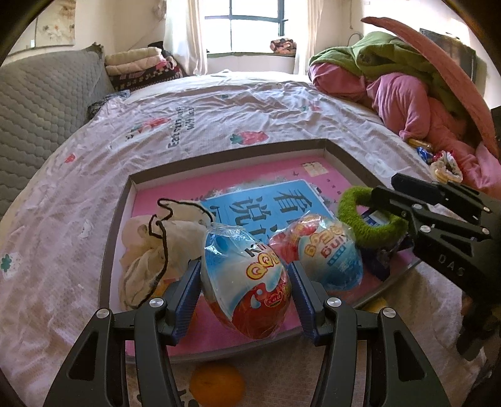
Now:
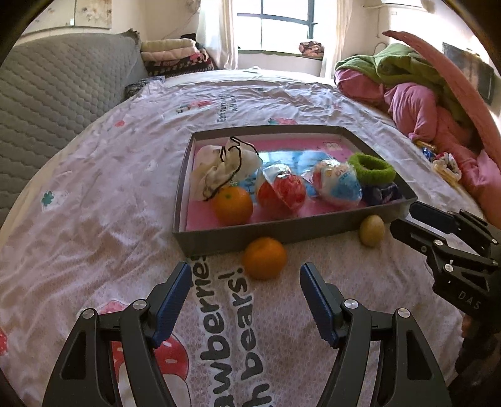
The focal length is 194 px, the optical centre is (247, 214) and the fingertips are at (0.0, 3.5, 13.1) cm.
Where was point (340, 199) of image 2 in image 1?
[330, 289]
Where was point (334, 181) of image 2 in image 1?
[321, 264]
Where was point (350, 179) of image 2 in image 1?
[346, 258]
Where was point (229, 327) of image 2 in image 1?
out of view
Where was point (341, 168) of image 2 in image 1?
[331, 239]
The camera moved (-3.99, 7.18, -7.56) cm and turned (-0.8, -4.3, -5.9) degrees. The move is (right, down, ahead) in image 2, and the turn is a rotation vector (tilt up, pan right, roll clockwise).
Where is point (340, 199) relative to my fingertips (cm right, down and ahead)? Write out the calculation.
Match in image 1: (330, 289)
Lens distortion: too large to triangulate
Depth by eye ≈ 19.0 cm
Right of the camera ≈ 9.9 cm
Down from the camera ≈ -1.6 cm
Offset = (right, down, depth) − fingertips = (9.9, -1.6, 19.0) − (0.0, 3.5, 13.1) = (9.9, -5.1, 5.9) cm
Between the fingers? no
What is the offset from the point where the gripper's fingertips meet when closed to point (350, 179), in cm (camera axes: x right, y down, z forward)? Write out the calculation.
Match in image 1: (346, 258)
Lens distortion: too large to triangulate
Depth by eye ≈ 18.5 cm
Right of the camera ≈ 11.1 cm
Down from the camera ≈ -3.8 cm
Offset = (right, down, depth) − fingertips = (11.1, -3.8, 18.5) − (0.0, 3.5, 13.1) = (11.1, -7.3, 5.4) cm
Between the fingers? no
